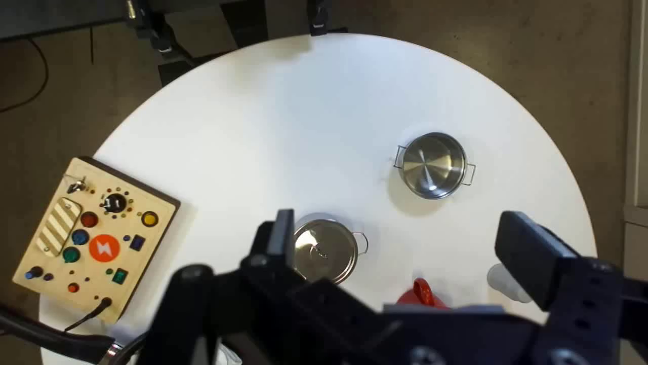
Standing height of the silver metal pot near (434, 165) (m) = 0.031
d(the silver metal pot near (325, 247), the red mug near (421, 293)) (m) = 0.176
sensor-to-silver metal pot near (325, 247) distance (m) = 0.509
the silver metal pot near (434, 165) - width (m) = 0.099
